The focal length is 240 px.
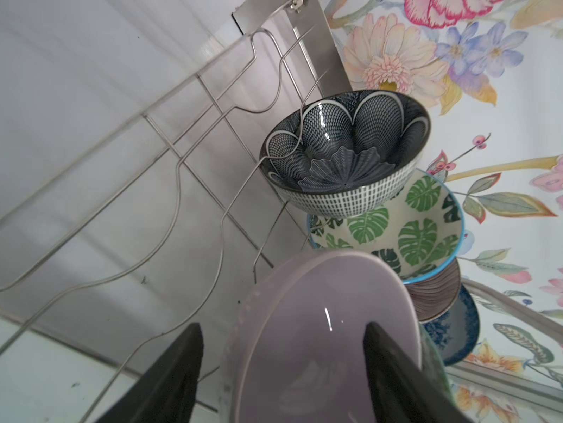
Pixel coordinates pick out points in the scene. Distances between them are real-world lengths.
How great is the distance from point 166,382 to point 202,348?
0.031 m

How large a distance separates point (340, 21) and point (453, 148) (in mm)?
223

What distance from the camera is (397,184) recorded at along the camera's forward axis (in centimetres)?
12.5

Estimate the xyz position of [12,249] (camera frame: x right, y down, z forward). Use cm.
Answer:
(-12.3, 1.6, 10.9)

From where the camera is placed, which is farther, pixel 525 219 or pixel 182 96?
pixel 525 219

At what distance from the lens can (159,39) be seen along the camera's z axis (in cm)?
15.9

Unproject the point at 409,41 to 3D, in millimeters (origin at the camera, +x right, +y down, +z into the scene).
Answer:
(154, -191, 272)

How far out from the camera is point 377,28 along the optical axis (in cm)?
27.9

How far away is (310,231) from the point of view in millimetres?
220

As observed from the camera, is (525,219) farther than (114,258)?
Yes

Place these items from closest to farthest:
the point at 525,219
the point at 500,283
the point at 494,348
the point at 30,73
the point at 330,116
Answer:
the point at 30,73, the point at 330,116, the point at 525,219, the point at 500,283, the point at 494,348

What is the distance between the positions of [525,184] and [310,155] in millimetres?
322

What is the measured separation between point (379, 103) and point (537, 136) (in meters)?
0.257

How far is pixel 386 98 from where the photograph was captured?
0.530ft

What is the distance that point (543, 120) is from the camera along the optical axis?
0.864 feet

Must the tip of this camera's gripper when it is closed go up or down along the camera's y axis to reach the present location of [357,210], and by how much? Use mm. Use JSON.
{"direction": "up", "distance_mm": 47}

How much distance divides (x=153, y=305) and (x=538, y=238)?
1.628 ft

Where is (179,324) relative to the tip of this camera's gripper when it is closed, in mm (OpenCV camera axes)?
(-68, 25, 66)

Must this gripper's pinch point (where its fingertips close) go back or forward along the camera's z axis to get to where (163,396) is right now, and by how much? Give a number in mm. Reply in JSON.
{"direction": "back", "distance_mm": 29}

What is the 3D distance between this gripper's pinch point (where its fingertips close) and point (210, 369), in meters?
0.116

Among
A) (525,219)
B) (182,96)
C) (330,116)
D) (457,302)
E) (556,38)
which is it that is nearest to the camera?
(182,96)

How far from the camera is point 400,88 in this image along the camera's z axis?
308 millimetres

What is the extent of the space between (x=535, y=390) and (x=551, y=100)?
56.4 centimetres

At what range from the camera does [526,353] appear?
0.478m

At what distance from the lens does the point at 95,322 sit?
13.0 cm

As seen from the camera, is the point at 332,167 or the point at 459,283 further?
the point at 459,283

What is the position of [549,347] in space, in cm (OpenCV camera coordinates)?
(49.5, 23.4, 44.6)
